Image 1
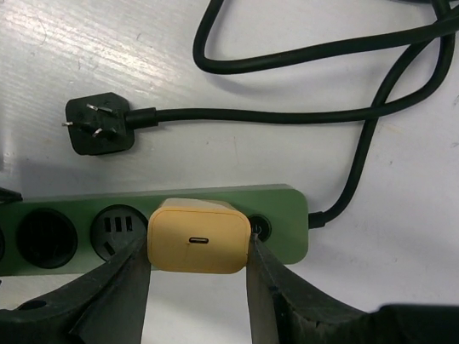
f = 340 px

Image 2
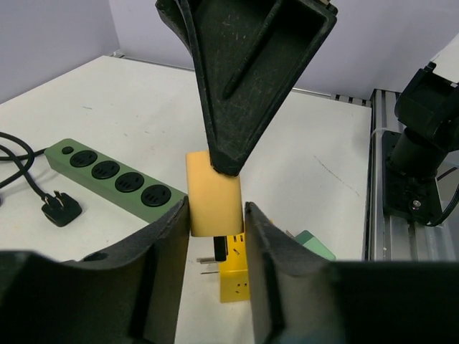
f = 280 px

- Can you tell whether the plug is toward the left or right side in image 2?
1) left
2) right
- 1
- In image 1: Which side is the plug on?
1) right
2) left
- 2
